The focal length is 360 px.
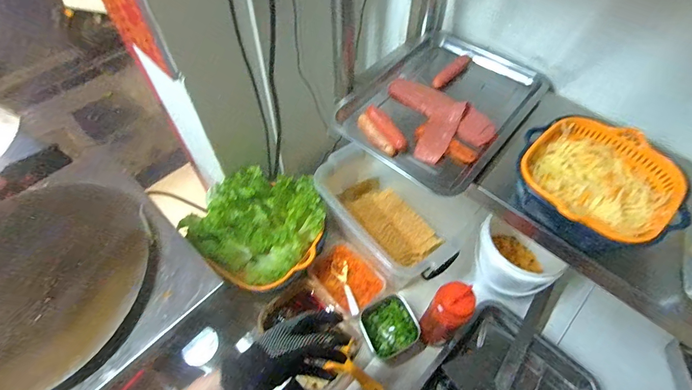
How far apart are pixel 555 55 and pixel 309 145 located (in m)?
0.54

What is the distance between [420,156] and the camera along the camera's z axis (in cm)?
58.6

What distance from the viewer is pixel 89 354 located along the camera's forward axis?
1.796 feet

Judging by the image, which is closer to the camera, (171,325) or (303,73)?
(171,325)

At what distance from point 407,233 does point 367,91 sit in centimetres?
36.9

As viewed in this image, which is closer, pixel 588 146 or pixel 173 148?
pixel 588 146

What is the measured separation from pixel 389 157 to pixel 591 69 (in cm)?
38.3

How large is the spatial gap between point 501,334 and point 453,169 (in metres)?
0.40

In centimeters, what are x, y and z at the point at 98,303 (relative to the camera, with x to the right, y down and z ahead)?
(-40.0, 17.6, 58.6)

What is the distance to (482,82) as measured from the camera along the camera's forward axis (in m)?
0.69

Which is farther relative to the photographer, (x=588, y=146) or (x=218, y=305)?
(x=218, y=305)

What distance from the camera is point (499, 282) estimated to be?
2.578ft

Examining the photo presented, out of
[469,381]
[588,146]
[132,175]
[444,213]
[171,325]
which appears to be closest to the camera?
[588,146]

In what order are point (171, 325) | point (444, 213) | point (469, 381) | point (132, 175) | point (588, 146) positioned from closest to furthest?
1. point (588, 146)
2. point (171, 325)
3. point (469, 381)
4. point (444, 213)
5. point (132, 175)

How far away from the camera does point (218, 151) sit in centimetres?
88.3

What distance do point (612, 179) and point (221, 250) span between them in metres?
0.70

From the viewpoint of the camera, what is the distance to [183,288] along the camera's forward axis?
634 millimetres

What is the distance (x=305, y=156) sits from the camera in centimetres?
91.4

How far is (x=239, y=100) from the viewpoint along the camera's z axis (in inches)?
32.35

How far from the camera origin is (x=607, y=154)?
520 millimetres

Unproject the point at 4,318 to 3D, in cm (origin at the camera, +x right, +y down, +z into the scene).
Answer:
(-54.7, 19.8, 58.1)

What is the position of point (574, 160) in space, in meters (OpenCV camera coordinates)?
(0.323, -0.049, 0.514)

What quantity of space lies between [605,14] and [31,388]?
103.0cm
